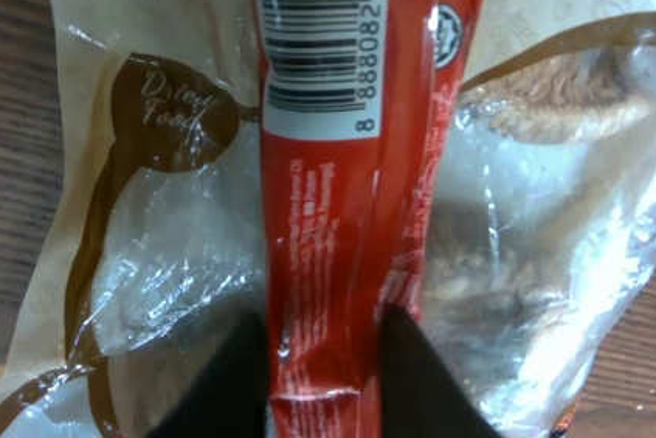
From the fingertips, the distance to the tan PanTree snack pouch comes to 8.0 cm.
